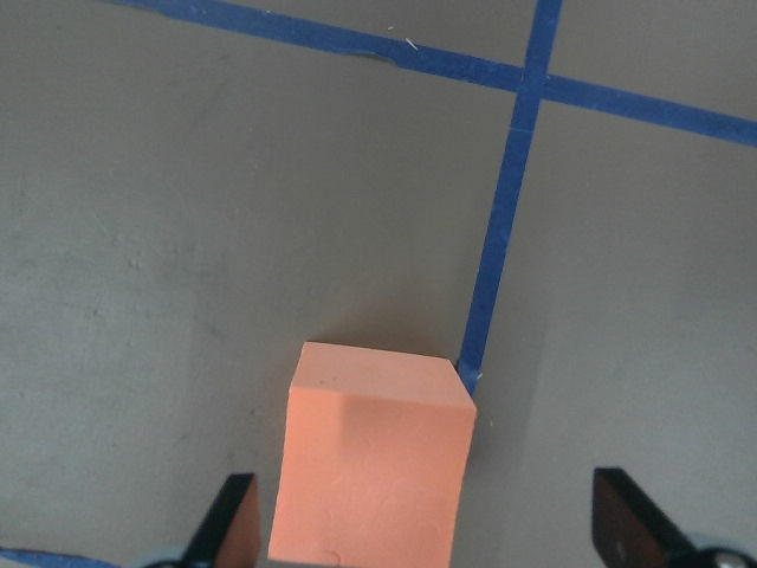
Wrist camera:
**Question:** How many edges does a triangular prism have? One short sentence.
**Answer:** A triangular prism has nine edges.

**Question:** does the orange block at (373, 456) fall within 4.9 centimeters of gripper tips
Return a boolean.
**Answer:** true

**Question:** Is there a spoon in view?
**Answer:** No, there's no spoon.

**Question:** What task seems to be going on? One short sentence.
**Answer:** The gripper seems to be lining up to pick up an orange block.

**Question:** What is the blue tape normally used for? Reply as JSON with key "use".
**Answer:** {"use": "marking or masking off areas"}

